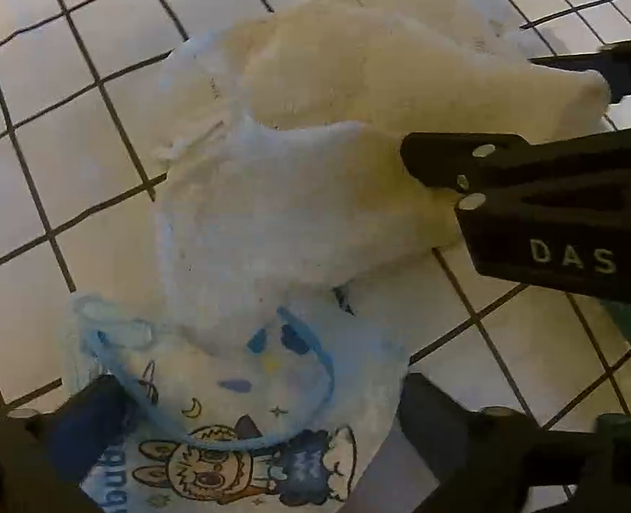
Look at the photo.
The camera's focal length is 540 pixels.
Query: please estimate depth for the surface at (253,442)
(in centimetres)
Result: The camera is 13.3 cm from the surface at (253,442).
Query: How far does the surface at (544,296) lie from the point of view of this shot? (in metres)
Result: Roughly 0.172 m.
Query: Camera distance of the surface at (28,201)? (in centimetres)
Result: About 15.7 cm.
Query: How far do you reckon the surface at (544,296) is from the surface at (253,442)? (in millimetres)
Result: Estimated: 107 mm.
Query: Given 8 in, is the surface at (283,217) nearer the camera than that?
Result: Yes
